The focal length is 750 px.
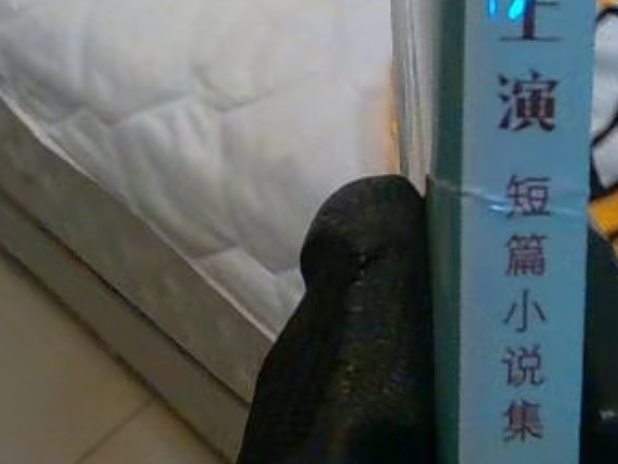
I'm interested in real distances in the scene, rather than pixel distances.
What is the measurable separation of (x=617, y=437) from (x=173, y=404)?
0.907 meters

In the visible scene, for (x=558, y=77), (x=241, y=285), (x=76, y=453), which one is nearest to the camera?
(x=558, y=77)

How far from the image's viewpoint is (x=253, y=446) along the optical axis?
0.216 feet

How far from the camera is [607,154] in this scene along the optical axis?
29.8cm

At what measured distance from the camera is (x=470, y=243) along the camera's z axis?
0.058 metres

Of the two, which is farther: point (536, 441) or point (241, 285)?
point (241, 285)

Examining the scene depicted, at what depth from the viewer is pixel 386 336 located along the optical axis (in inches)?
2.66

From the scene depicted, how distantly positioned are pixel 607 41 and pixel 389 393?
0.300 meters

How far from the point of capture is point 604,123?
0.304 m

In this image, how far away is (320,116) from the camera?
450 millimetres

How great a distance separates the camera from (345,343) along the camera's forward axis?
0.220 ft

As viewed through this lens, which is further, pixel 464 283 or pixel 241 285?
pixel 241 285

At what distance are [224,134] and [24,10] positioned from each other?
28.6 centimetres

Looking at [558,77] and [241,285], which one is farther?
[241,285]

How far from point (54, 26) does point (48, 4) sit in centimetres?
3.0

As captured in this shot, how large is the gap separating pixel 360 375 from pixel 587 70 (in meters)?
0.032

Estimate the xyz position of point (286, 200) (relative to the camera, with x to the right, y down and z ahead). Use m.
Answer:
(-0.012, -0.018, 0.443)

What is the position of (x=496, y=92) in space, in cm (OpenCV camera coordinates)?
(1.5, -1.1, 5.7)

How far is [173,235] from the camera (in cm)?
53.2

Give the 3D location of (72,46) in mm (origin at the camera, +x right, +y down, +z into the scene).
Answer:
(-186, -147, 605)

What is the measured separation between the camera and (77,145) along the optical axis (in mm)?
605

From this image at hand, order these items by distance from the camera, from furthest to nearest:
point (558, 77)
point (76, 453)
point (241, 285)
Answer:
point (76, 453), point (241, 285), point (558, 77)
